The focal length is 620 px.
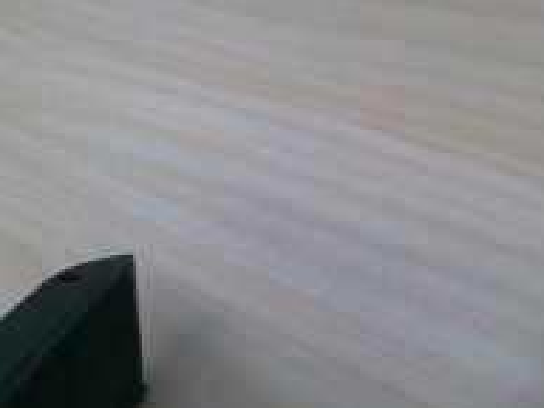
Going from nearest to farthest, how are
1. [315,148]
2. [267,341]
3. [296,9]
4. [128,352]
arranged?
[128,352] → [267,341] → [315,148] → [296,9]

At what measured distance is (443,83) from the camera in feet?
0.437

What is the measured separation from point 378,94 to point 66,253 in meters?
0.070

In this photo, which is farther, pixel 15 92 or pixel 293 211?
pixel 15 92

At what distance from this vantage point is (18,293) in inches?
4.44

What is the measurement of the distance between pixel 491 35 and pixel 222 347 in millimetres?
93

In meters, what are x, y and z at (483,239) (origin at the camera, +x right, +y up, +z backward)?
(0.039, -0.007, -0.112)

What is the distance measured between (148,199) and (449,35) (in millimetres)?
77

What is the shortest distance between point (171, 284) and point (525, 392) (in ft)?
0.208

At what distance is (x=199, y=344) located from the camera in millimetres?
105

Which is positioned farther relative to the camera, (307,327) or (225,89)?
(225,89)

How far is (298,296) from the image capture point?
0.355 ft

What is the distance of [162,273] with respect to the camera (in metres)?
0.113

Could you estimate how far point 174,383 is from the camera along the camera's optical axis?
0.101 m

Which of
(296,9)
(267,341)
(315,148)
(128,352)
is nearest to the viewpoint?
(128,352)

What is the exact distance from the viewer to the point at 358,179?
0.397 ft

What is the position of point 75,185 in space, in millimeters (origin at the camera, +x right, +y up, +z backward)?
(-38, 3, -125)

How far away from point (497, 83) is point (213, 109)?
0.061m

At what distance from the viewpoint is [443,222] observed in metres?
0.114

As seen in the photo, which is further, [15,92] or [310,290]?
[15,92]

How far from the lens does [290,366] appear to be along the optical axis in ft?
0.333

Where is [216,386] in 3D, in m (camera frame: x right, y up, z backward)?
(-0.009, -0.030, -0.101)
